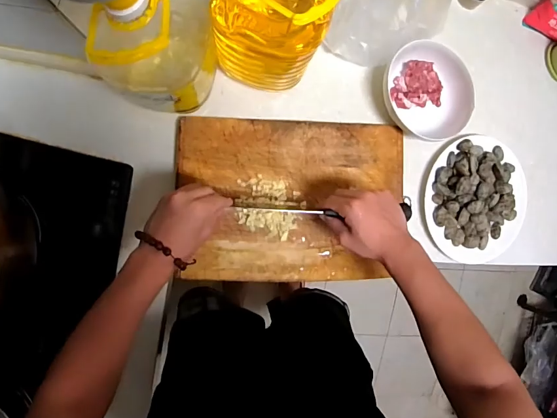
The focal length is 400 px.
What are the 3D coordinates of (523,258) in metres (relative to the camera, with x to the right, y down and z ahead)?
(0.517, 0.129, 0.740)

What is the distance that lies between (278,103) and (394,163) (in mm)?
232

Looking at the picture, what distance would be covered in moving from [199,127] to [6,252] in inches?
14.58

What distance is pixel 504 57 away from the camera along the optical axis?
718 millimetres

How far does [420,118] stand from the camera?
68.4 cm

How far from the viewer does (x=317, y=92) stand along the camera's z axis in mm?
701

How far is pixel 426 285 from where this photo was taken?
18.32 inches

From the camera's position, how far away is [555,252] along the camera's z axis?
2.463 feet

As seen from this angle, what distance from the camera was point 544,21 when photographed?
0.684m

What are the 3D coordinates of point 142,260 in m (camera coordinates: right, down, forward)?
(-0.167, 0.069, 0.479)

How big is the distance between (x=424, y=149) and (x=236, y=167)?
352 millimetres

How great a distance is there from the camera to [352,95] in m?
0.705

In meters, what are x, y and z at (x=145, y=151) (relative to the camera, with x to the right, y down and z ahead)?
(-0.232, -0.095, 0.670)

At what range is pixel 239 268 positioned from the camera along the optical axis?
677 mm

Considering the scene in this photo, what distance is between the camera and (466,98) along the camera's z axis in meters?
0.650

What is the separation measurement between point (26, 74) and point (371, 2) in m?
0.647
